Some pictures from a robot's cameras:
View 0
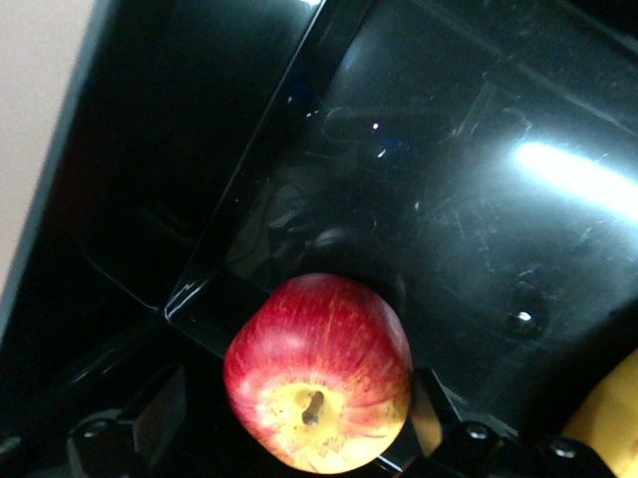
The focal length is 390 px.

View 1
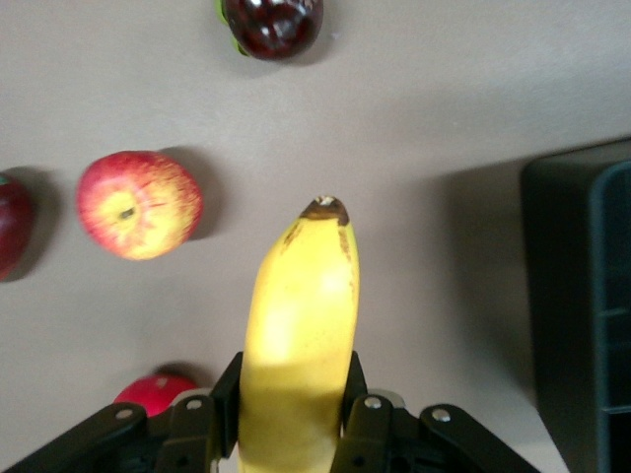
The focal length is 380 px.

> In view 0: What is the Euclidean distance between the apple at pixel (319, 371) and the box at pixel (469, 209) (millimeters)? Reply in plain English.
Approximately 96mm.
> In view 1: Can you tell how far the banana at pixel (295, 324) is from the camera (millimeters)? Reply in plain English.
Looks like 118mm.
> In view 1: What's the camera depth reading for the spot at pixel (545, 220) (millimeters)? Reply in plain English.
237mm.
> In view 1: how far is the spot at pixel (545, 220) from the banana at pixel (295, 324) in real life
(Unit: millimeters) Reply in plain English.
Estimated: 194mm.
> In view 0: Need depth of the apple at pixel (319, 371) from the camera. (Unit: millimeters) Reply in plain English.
Maybe 128mm.
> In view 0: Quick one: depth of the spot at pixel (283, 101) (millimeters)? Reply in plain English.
I'd say 169mm.
